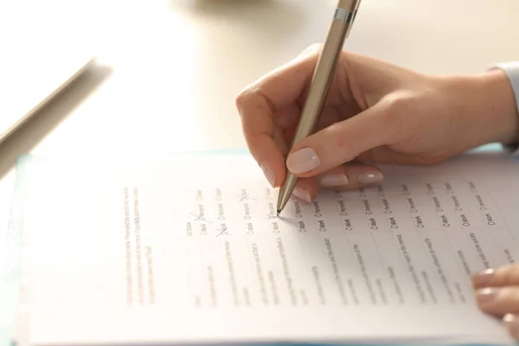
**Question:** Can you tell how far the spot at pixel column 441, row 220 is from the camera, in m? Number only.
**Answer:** 0.505

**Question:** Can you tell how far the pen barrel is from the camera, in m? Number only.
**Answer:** 0.509

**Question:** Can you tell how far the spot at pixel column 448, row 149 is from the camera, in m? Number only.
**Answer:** 0.555

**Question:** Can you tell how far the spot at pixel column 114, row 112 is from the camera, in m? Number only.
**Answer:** 0.595

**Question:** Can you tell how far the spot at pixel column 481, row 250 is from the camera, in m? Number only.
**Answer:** 0.486

